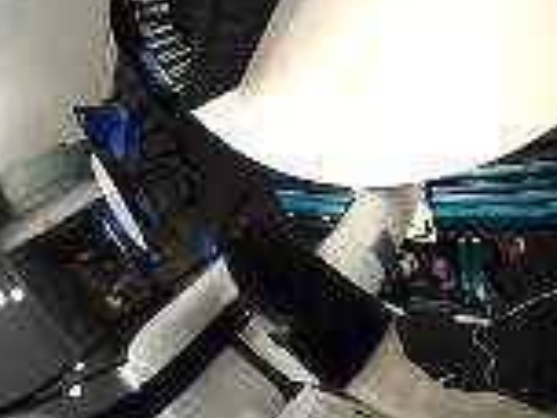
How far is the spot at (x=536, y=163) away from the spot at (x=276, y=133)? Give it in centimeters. Around 42.0 centimeters.
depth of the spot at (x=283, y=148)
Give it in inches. Roughly 19.3 inches.
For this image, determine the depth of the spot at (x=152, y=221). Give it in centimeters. It's 308.4 centimeters away.
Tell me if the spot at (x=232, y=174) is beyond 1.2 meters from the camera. yep
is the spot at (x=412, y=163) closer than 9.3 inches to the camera nope
